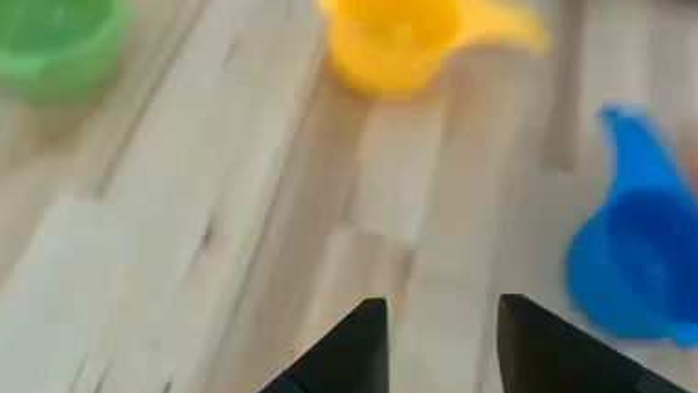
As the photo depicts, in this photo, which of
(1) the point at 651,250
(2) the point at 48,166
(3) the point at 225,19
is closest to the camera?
(2) the point at 48,166

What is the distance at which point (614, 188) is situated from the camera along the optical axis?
11.79 inches

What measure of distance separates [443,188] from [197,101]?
0.14m

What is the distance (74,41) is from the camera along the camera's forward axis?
32.6cm

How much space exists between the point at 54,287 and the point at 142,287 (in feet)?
0.12

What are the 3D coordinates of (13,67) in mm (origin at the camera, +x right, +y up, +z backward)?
(-149, 58, -277)

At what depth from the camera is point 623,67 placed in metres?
0.41

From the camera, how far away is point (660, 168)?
1.025ft

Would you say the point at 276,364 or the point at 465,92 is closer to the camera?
the point at 276,364

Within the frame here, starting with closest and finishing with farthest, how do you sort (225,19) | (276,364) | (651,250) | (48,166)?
1. (276,364)
2. (48,166)
3. (651,250)
4. (225,19)

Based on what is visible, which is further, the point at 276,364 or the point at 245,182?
the point at 245,182

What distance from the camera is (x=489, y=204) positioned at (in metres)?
0.34

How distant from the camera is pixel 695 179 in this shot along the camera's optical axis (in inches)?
14.87

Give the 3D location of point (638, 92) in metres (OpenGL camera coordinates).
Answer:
(0.202, 0.072, -0.404)

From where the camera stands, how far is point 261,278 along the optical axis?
0.950 feet

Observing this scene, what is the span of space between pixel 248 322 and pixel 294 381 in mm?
214

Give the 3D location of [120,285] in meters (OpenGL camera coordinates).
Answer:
(-0.103, -0.041, -0.275)

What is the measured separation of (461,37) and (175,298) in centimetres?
20.3

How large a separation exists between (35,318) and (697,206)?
12.75 inches

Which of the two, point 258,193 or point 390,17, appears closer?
point 258,193

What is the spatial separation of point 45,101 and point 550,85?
298mm

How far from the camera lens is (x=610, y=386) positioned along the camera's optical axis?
0.07m

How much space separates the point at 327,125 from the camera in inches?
13.34
